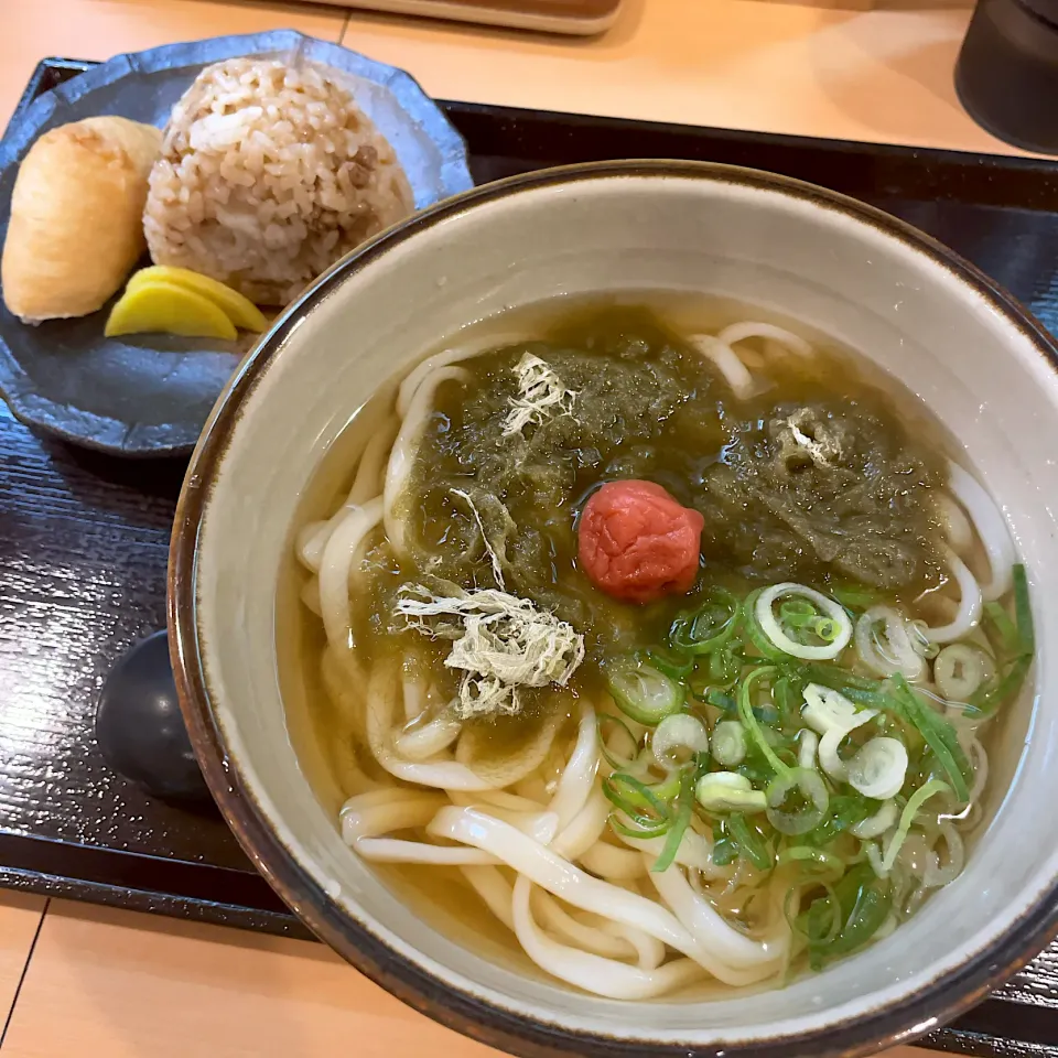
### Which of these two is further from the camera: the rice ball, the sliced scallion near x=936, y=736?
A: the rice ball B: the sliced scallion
A

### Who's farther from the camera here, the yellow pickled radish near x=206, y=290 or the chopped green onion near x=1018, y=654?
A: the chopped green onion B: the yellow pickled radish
B

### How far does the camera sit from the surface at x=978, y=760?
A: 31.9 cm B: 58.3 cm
A

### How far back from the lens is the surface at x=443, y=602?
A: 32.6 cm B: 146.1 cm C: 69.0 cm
A

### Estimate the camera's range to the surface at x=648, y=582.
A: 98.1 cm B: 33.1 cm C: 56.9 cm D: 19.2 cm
B

